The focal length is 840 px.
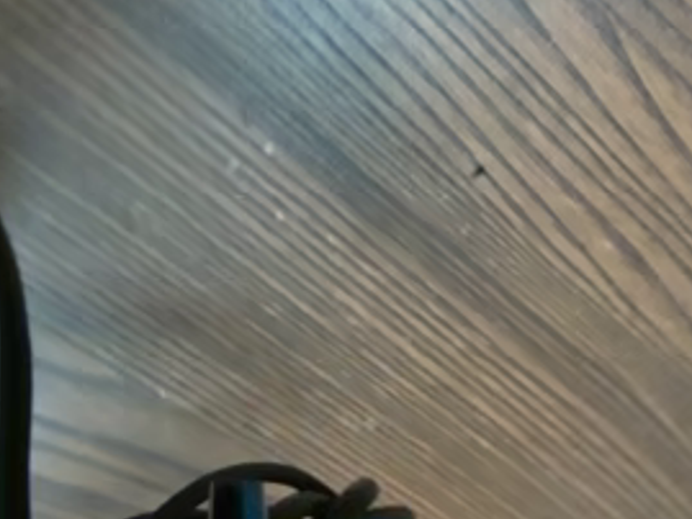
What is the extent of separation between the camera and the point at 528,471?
297 mm

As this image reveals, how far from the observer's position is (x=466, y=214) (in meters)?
0.252

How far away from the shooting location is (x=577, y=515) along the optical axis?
312 mm

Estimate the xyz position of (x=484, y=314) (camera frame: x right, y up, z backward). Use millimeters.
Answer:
(42, -18, -267)

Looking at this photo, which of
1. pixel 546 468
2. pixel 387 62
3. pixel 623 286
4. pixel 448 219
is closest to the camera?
pixel 387 62

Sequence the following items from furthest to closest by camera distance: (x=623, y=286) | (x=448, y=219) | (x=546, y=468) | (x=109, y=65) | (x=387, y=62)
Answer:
(x=546, y=468) > (x=623, y=286) > (x=448, y=219) > (x=387, y=62) > (x=109, y=65)

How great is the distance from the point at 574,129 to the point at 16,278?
16.3cm

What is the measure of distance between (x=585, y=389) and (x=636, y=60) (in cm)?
10.7

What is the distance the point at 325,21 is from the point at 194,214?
6.1 cm

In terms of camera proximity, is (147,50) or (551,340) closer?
(147,50)

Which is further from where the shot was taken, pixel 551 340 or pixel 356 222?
pixel 551 340

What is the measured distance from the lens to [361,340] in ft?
0.848

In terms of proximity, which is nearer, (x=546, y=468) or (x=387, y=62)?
(x=387, y=62)

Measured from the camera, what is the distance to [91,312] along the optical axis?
0.757 feet

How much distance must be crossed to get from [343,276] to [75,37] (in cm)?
9.9

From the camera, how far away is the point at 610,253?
0.271 m

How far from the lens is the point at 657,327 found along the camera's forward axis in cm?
28.7

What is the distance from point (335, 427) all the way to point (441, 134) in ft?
0.320

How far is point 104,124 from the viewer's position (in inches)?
8.40

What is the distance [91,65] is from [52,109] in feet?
0.049

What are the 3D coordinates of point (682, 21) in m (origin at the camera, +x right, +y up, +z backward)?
(0.092, 0.065, -0.247)

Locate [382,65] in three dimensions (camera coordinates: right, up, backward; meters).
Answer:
(0.009, 0.051, -0.228)

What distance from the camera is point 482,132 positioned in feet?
0.798
